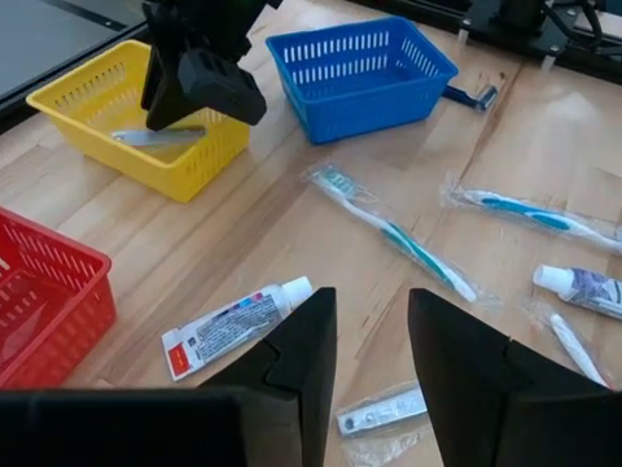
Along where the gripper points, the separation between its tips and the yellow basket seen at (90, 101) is 11 in.
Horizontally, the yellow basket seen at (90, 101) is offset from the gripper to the left.
